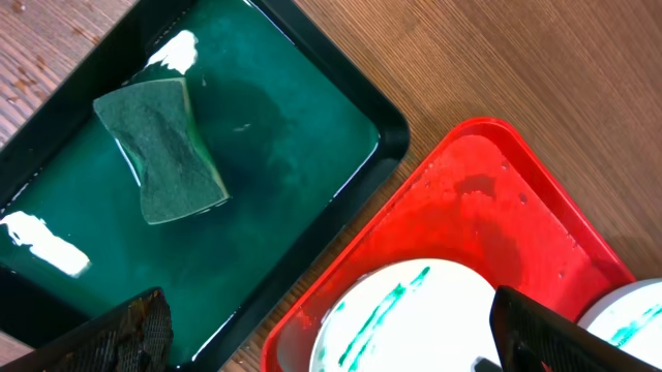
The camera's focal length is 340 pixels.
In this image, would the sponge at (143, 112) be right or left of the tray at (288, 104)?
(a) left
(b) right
(a)
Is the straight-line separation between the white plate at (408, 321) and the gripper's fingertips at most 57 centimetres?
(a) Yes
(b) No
(a)
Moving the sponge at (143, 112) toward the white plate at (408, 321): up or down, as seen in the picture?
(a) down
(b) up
(a)
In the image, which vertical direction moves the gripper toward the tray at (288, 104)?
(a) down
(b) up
(b)
